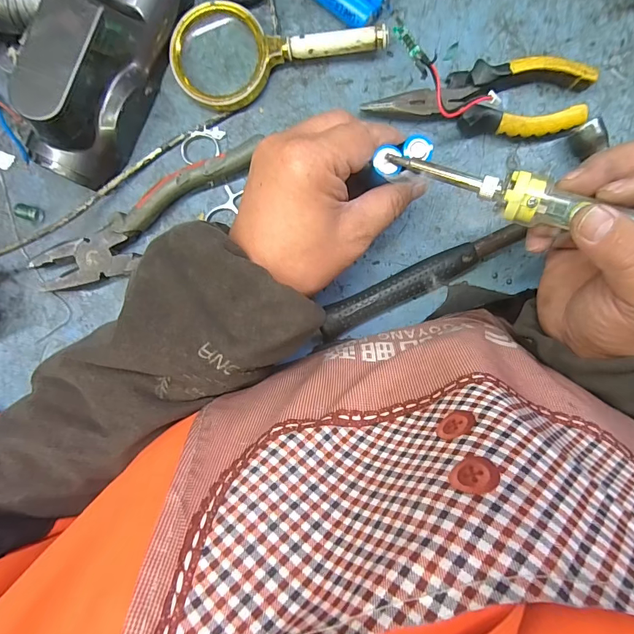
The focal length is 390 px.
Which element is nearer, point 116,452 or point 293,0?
point 116,452

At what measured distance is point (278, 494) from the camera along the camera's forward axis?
160mm

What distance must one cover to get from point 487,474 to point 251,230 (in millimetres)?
172

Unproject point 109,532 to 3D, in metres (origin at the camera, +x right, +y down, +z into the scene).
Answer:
(-0.087, 0.092, 0.171)

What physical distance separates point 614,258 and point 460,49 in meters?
0.203

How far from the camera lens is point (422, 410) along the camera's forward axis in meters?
0.181

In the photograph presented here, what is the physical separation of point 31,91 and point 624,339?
0.371 meters

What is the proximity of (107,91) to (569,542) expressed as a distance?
0.345 meters

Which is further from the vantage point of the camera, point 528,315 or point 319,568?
point 528,315

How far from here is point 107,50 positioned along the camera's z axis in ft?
0.870

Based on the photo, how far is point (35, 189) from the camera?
318 mm

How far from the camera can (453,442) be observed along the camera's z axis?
149 mm

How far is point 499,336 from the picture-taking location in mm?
237

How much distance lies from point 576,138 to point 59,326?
16.37 inches

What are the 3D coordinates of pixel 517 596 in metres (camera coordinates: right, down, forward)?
(0.052, 0.073, 0.094)

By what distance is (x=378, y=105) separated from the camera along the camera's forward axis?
282mm

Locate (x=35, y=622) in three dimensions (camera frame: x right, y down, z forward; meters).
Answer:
(-0.100, 0.111, 0.147)

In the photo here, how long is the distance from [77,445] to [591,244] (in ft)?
0.965

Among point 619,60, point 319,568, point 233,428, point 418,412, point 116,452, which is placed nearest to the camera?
point 319,568

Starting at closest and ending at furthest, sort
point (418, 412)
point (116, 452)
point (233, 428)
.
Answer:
1. point (418, 412)
2. point (233, 428)
3. point (116, 452)

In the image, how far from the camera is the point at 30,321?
32.5 centimetres

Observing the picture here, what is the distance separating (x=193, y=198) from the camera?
1.013ft
